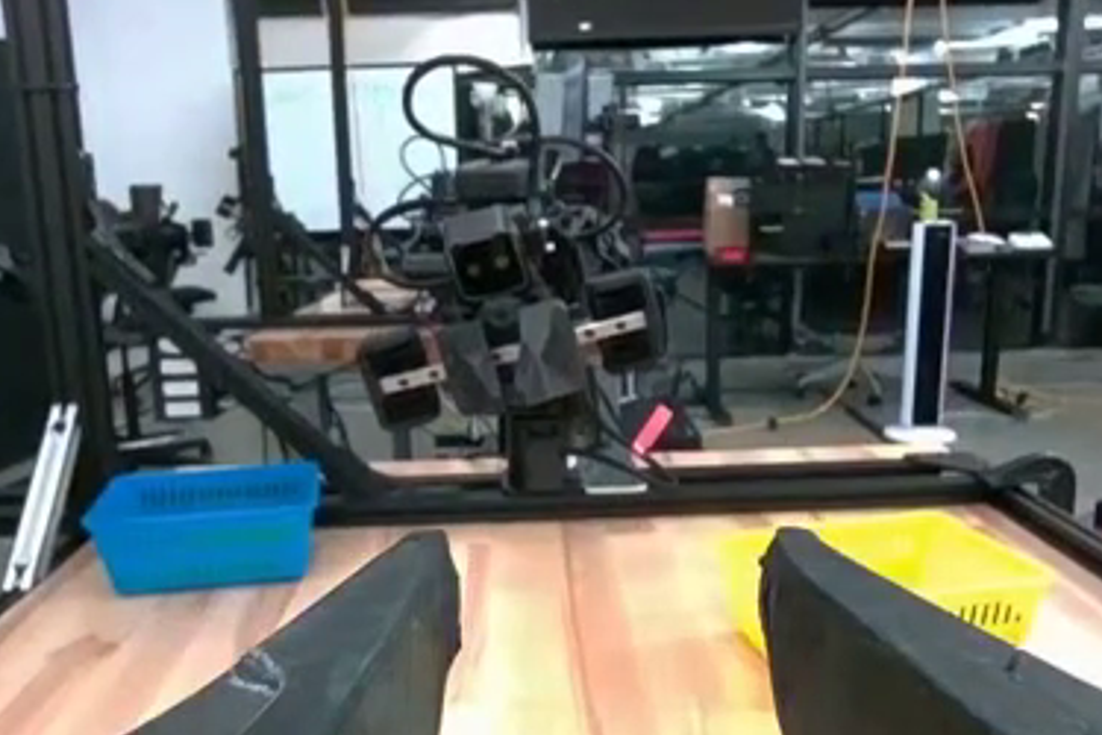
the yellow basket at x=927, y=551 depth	592 mm
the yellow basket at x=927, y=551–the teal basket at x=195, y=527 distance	470 mm
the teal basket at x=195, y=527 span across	141 mm
